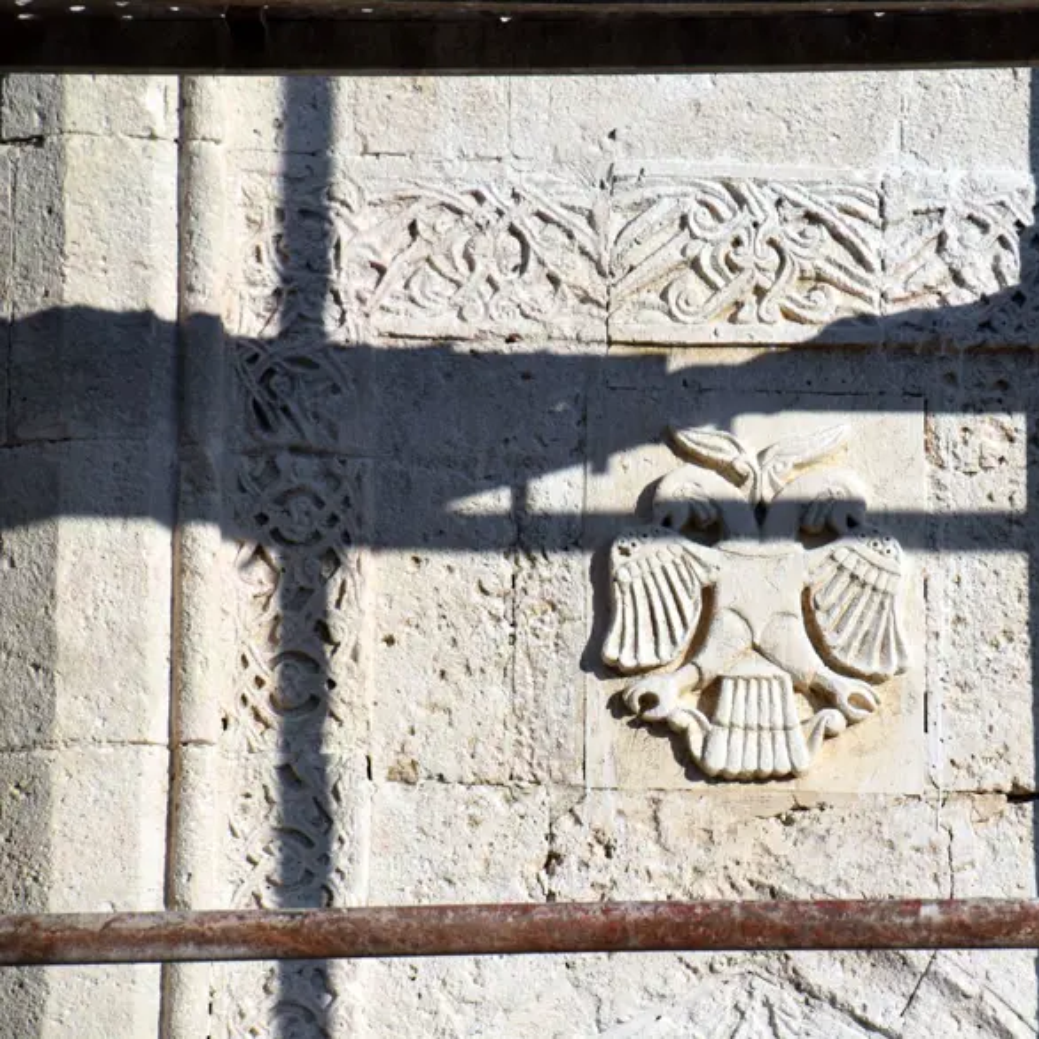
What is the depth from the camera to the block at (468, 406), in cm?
1093.1
